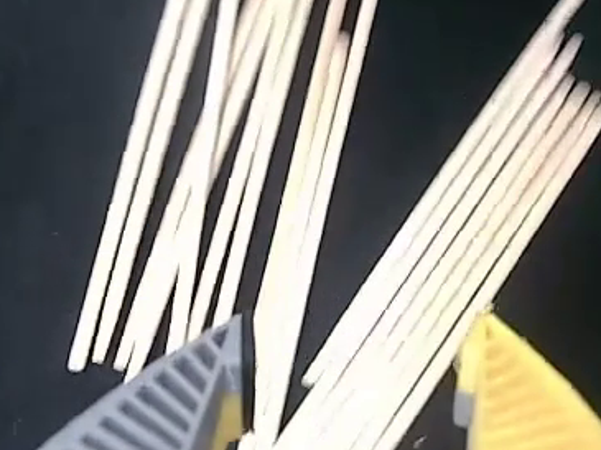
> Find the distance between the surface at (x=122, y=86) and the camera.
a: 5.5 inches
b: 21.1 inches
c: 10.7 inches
c
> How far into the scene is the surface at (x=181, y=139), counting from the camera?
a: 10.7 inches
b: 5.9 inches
a
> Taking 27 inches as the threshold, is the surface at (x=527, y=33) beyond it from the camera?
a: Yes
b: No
b
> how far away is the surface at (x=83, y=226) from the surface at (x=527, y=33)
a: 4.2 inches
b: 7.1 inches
b
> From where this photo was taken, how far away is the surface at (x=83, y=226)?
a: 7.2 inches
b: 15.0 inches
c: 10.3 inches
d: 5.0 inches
c
